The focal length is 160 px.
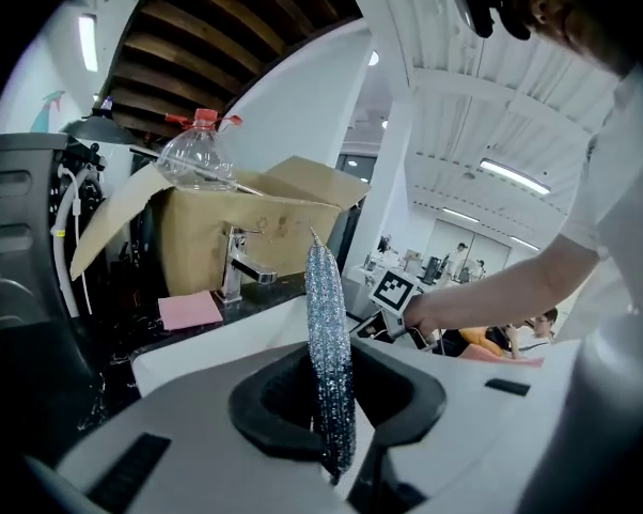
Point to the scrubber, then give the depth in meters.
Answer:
(327, 302), 0.090 meters

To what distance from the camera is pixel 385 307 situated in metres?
0.249

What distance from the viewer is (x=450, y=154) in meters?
2.007

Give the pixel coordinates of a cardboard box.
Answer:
(252, 221)

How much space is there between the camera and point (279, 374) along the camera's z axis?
62 mm

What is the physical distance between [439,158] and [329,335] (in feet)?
11.857

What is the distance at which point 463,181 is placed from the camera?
97.97 inches

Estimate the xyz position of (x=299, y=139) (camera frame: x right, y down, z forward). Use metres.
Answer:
(-0.156, -0.795, 0.945)

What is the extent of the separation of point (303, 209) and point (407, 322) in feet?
1.294

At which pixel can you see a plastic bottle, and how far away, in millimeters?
(199, 152), 318 millimeters

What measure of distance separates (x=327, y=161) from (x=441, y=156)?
2803mm

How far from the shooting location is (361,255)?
5.434 feet

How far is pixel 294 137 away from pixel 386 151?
1.031 metres

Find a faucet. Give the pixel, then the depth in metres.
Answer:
(240, 268), 0.276 metres

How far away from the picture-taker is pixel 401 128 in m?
1.340

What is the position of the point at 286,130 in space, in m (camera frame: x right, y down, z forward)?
(-0.265, -0.927, 0.997)

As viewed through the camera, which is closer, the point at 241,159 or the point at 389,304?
the point at 389,304

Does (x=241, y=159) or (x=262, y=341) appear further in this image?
(x=241, y=159)

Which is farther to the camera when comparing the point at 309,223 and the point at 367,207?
the point at 367,207

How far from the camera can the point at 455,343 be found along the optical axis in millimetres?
951

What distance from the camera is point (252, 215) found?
35.2 cm
